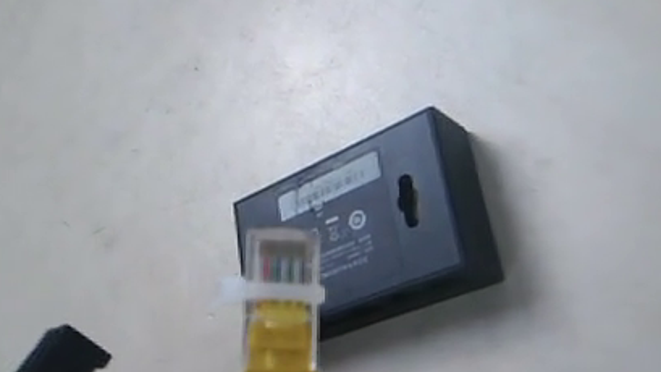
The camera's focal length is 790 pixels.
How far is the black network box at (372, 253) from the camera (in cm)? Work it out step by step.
Actual size ≈ 5.5 cm
Endpoints: (338, 151), (393, 316)
Apparent size = √((393 − 338)² + (316 − 151)²) = 174 px
Distance from the camera = focal length × actual size / apparent size = 790 × 5.5 / 174 = 25.0 cm
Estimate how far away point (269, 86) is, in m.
0.319
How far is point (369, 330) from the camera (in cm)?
26.2
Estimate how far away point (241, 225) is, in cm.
27.6
